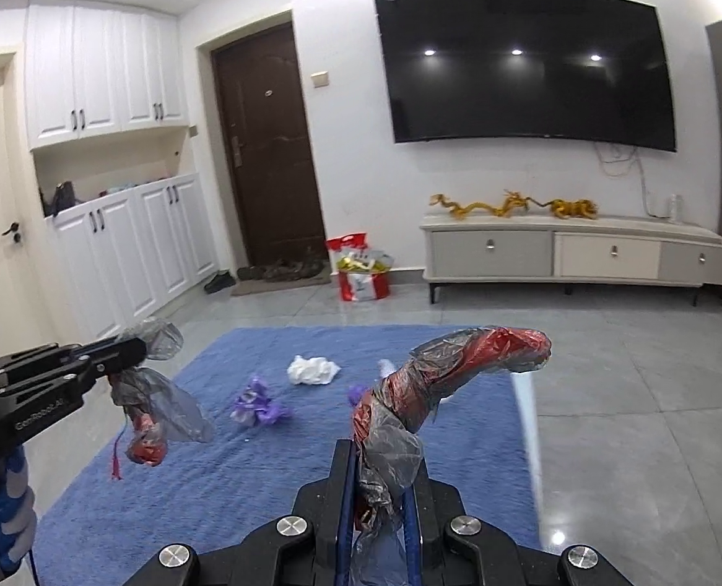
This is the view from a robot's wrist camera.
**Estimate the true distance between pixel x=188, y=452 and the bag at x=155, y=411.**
They're about 26.4 centimeters apart.

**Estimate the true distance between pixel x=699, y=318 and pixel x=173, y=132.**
They're about 364.7 centimeters apart.

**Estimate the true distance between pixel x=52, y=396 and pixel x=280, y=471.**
They're about 28.9 centimeters apart.

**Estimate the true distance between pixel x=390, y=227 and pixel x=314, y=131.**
They're about 70.8 centimeters apart.

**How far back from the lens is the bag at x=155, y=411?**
Roughly 20.9 centimeters.

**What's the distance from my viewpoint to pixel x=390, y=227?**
The camera is 210.6 centimeters from pixel x=390, y=227.

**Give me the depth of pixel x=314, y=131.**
204.0 centimeters, roughly.

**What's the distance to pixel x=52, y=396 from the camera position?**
Looks like 13.3 centimeters.

